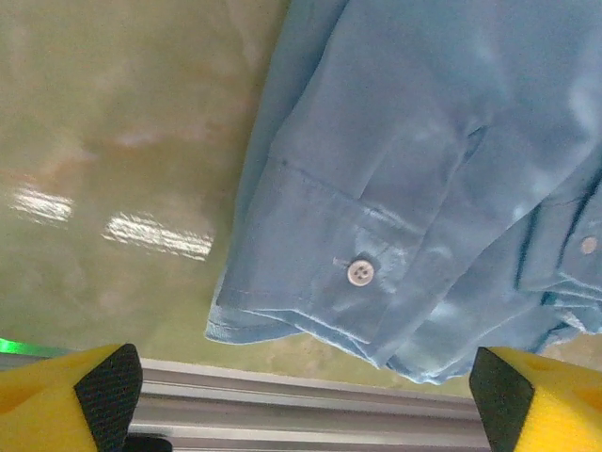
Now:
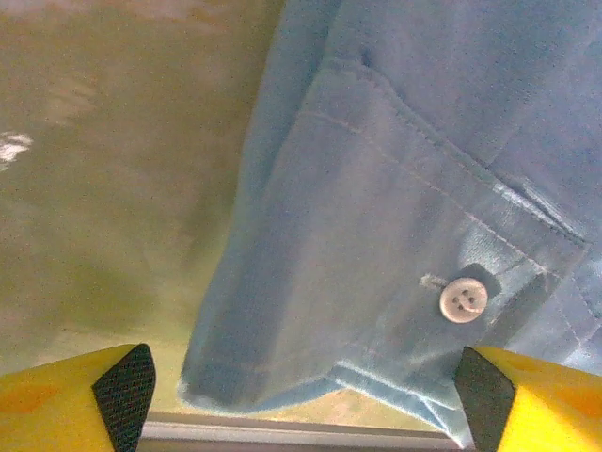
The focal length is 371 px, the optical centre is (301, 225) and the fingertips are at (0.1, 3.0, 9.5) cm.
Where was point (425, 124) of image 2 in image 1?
[320, 183]
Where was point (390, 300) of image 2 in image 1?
[317, 272]
